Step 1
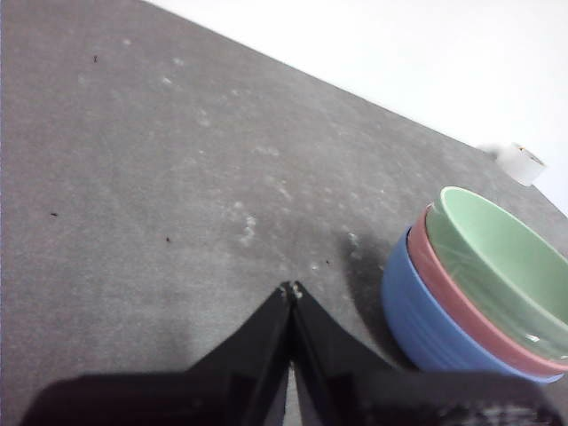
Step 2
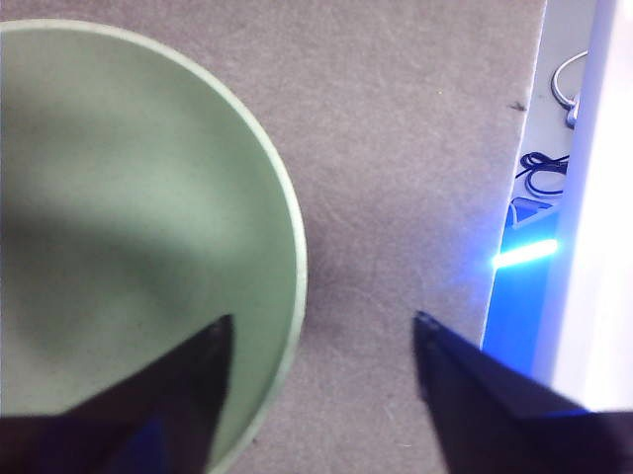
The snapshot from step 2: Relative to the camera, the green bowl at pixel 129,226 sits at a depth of 21.9 centimeters.
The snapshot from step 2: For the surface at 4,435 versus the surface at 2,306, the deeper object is the surface at 2,306.
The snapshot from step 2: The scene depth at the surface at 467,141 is 26.1 centimeters.
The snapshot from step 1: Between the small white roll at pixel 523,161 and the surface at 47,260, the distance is 110.0 centimeters.
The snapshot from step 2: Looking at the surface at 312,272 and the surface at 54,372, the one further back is the surface at 312,272.
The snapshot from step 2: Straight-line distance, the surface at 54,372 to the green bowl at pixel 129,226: 7.3 centimeters.
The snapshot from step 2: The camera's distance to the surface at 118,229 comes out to 21.9 centimeters.
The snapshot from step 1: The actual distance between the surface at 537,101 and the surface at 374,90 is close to 46.7 centimeters.
